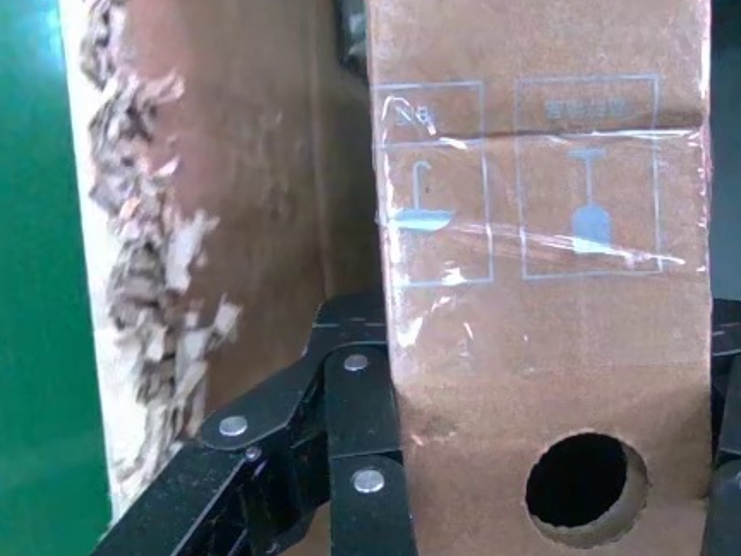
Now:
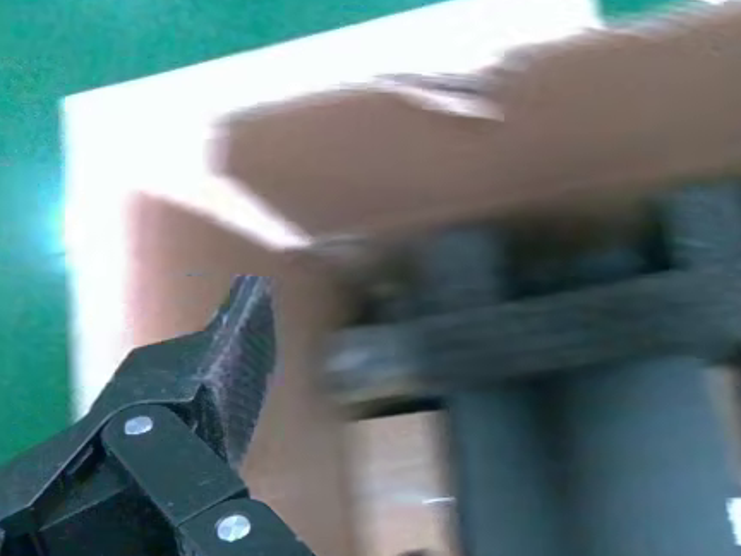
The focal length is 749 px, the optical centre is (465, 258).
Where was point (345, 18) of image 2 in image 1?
out of view
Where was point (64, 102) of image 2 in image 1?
out of view
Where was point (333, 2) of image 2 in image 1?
out of view
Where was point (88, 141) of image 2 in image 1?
out of view
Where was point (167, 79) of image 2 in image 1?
out of view
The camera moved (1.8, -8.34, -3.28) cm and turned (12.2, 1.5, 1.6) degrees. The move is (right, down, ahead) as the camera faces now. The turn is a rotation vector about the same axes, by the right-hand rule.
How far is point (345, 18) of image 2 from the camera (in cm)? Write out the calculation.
Match in image 1: out of view, so can't triangulate
Depth by eye ≈ 46.0 cm
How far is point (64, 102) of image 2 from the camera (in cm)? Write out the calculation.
Match in image 1: out of view, so can't triangulate
Depth by eye ≈ 47.6 cm
